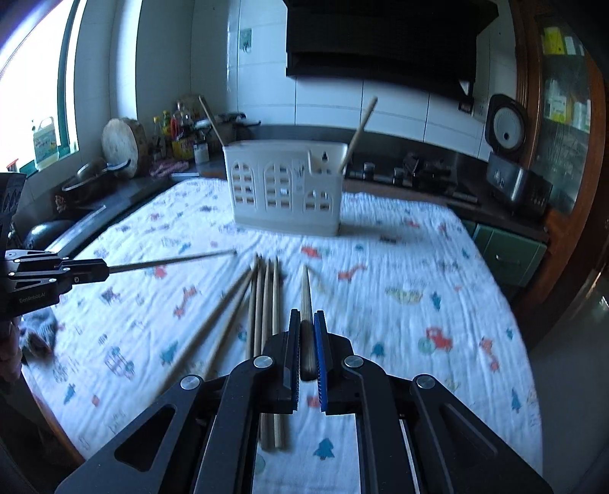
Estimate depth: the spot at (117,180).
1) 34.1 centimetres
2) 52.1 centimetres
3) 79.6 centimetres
3
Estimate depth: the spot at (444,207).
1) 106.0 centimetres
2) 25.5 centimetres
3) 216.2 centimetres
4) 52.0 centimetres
4
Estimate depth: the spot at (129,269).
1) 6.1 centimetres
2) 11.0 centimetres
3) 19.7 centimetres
3
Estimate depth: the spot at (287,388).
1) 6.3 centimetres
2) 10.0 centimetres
1
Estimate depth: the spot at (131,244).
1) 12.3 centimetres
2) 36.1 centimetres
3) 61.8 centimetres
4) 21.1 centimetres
2
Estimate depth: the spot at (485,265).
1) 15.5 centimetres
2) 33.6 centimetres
2
